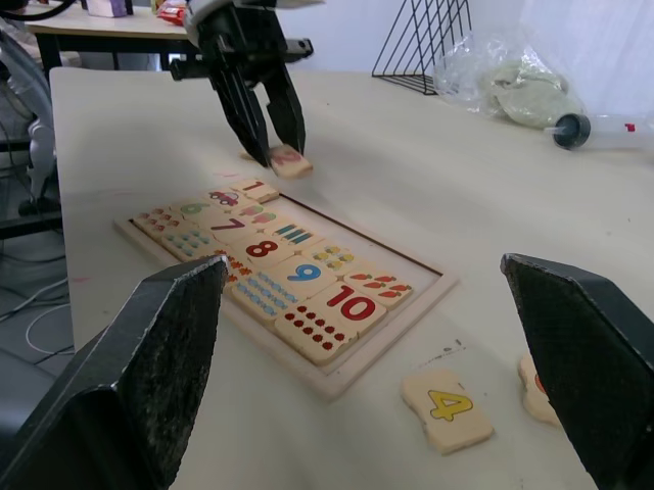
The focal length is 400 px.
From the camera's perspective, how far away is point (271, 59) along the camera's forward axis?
28.2 centimetres

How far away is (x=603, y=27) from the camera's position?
73.6cm

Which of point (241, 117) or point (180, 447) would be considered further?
point (241, 117)

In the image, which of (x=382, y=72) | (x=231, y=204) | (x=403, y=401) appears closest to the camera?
(x=403, y=401)

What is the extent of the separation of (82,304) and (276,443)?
0.423 ft

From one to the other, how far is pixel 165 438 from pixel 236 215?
0.762 ft

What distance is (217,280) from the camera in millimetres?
98

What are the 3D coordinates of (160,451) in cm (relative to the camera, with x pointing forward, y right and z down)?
(6.5, -2.6, 3.5)

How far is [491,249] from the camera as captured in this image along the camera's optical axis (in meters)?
0.287

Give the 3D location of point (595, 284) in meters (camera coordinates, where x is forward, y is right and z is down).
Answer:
(0.074, 0.052, 0.009)

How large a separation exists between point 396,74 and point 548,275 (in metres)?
0.964

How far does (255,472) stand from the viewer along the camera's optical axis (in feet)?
0.458

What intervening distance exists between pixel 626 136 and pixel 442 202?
1.242 ft

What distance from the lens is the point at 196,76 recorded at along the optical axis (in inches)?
10.84

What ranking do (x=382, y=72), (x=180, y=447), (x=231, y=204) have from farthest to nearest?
(x=382, y=72), (x=231, y=204), (x=180, y=447)

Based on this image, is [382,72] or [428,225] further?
[382,72]

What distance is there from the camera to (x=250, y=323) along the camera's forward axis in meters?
0.201

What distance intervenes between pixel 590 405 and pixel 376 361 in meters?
0.124

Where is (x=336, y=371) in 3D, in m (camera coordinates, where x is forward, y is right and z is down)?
(0.180, 0.007, 0.061)

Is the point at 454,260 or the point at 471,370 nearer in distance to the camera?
the point at 471,370

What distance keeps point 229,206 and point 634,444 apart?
0.274m

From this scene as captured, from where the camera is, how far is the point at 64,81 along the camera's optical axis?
1.985ft

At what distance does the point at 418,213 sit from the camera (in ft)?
1.069
